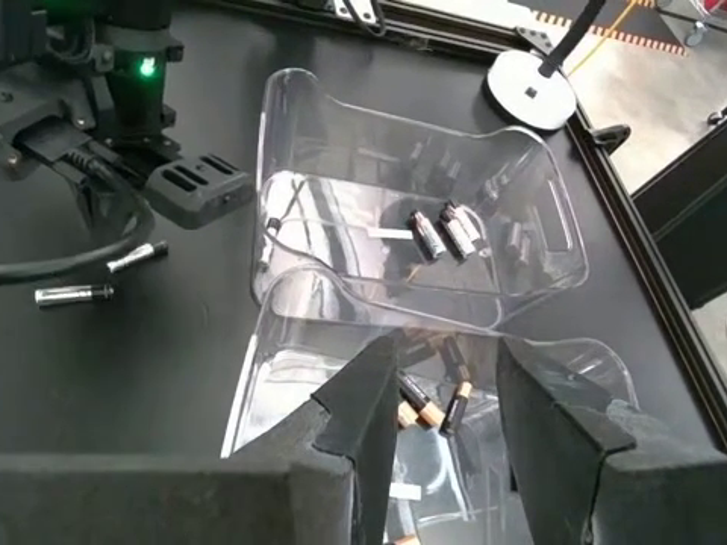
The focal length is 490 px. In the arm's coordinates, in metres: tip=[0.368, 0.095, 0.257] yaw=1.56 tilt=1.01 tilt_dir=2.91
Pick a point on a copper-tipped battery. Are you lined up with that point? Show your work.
Copper-tipped battery: at (459, 400)
Where the gripper would land if it went straight down: (281, 523)
Offset right in the image ≈ 0.119 m
Offset up in the image ≈ 0.087 m
Image right, in the arm's axes = (cos(yaw), sin(yaw)) = (cos(1.56), sin(1.56)) = (0.011, 1.000)
Image up, in the arm's axes = (-sin(yaw), cos(yaw)) = (-1.000, 0.011)
Move = offset right · image right + offset up · image up = 0.119 · (0.011, 1.000) + 0.087 · (-1.000, 0.011) = (-0.086, 0.120) m
Target = tip + move = (0.368, 0.095) + (-0.086, 0.120) = (0.282, 0.215) m
Distance to move = √((-0.086)² + 0.120²) = 0.148 m
Lined up (within 0.02 m)? 0.148 ≥ 0.02, so no
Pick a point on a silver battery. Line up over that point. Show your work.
Silver battery: at (76, 294)
Where the gripper would land if it went straight down: (281, 523)
Offset right in the image ≈ -0.162 m
Offset up in the image ≈ 0.134 m
Image right, in the arm's axes = (cos(yaw), sin(yaw)) = (cos(1.56), sin(1.56)) = (0.011, 1.000)
Image up, in the arm's axes = (-sin(yaw), cos(yaw)) = (-1.000, 0.011)
Move = offset right · image right + offset up · image up = -0.162 · (0.011, 1.000) + 0.134 · (-1.000, 0.011) = (-0.136, -0.161) m
Target = tip + move = (0.368, 0.095) + (-0.136, -0.161) = (0.232, -0.066) m
Distance to move = √((-0.136)² + (-0.161)²) = 0.211 m
Already lined up (within 0.02 m)? 0.211 ≥ 0.02, so no
